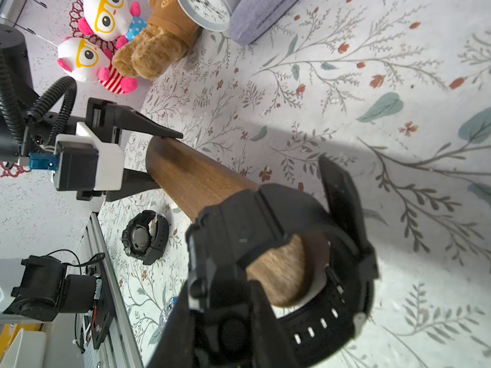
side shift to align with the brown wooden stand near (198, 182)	2.0 cm to the left.
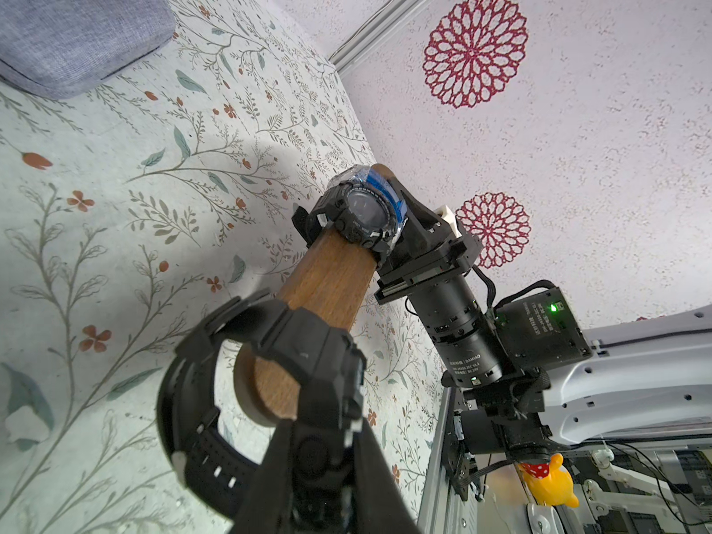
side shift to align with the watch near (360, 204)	2.2 cm to the right.
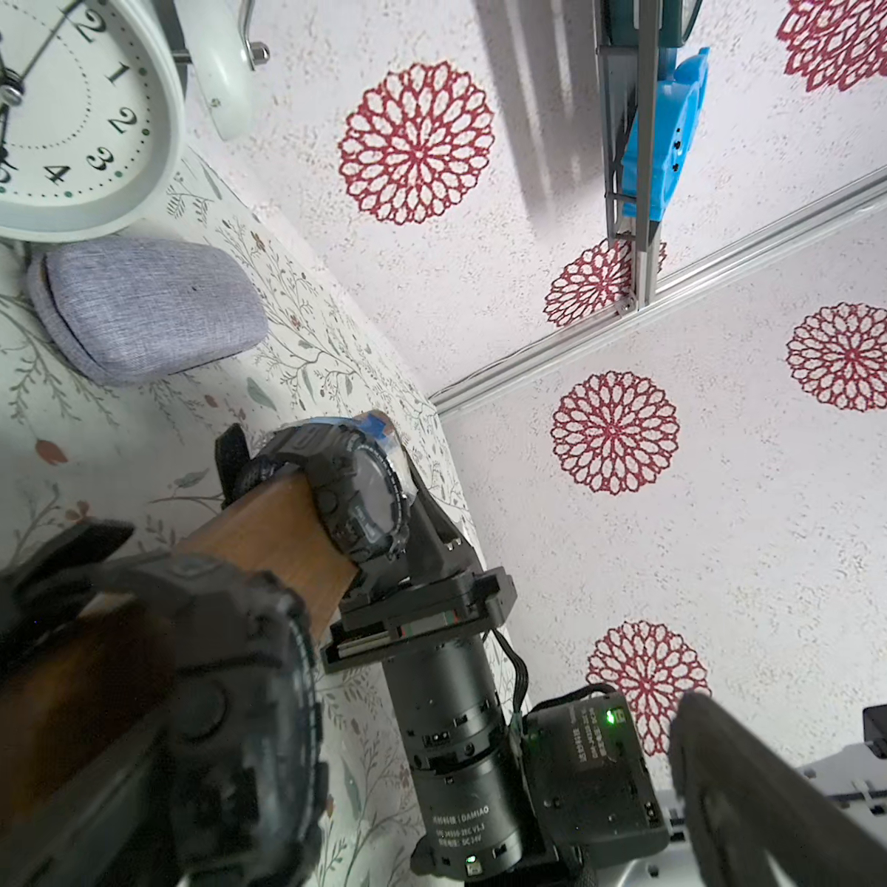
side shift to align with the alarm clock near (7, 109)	14.0 cm to the left.
